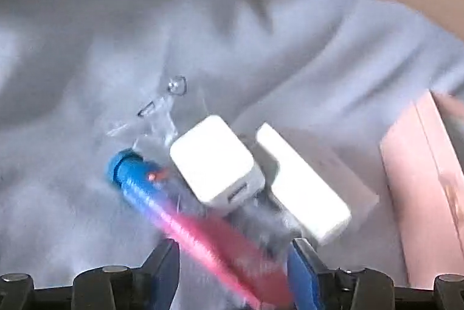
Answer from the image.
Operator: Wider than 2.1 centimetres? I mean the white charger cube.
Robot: yep
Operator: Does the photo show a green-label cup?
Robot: nope
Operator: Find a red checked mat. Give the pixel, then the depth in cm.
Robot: not in view
